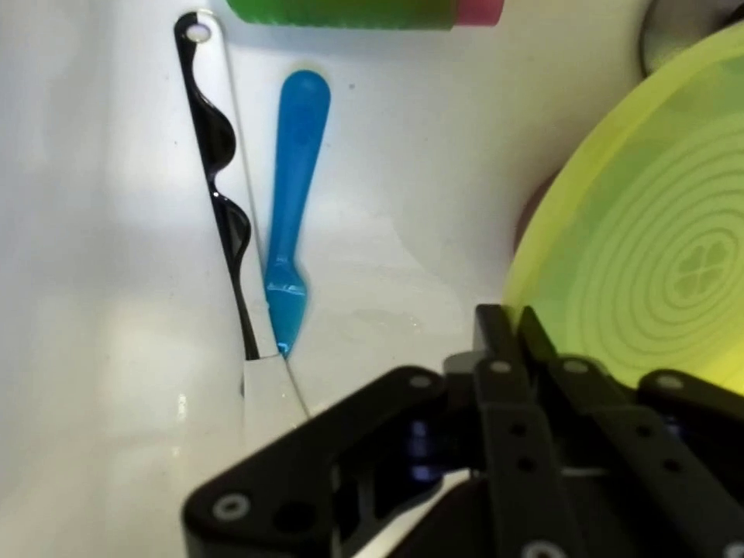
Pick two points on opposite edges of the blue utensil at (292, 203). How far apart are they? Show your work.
True size ≈ 13.6 cm
Opposite edges: (277, 343), (308, 70)
Apparent size = sqrt((308 - 277)^2 + (343 - 70)^2) = 275 px
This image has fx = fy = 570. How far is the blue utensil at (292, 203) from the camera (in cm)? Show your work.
Distance from the camera = focal length * true size / apparent size = 570 * 13.6 / 275 = 28.2 cm
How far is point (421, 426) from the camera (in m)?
0.12
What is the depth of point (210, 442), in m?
0.31
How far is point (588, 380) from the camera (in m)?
0.12
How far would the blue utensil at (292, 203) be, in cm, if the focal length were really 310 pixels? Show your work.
Distance from the camera = focal length * true size / apparent size = 310 * 13.6 / 275 = 15.3 cm
